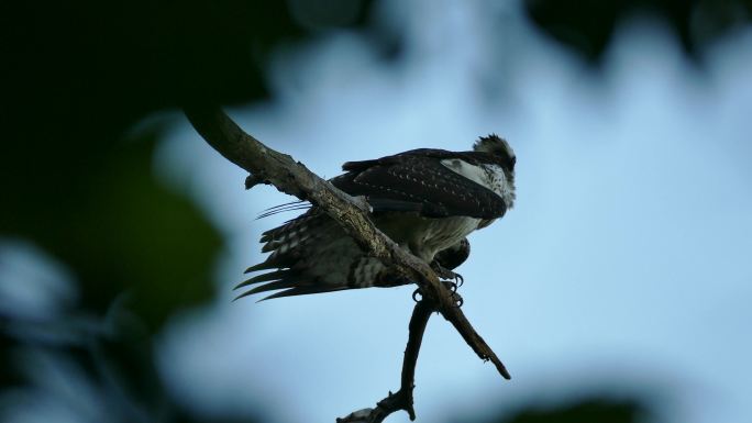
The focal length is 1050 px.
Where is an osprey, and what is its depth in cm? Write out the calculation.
Location: (399, 211)
Endpoints: (239, 286), (513, 165)
Size in the image = sqrt((513 - 239)**2 + (286 - 165)**2) = 300 px
Real size ~ 50.1 cm
Distance from the camera = focal length * real size / size in the image = 1050 * 50.1 / 300 = 175.3 cm
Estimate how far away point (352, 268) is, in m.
1.76
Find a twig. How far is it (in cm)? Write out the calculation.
Location: (334, 208)
Endpoints: (191, 104), (508, 373)
Size in the image = sqrt((508 - 191)**2 + (373 - 104)**2) = 416 px
Real size ~ 53.1 cm
Distance from the camera = focal length * real size / size in the image = 1050 * 53.1 / 416 = 134.0 cm
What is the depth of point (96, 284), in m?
0.71
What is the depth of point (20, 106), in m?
0.70
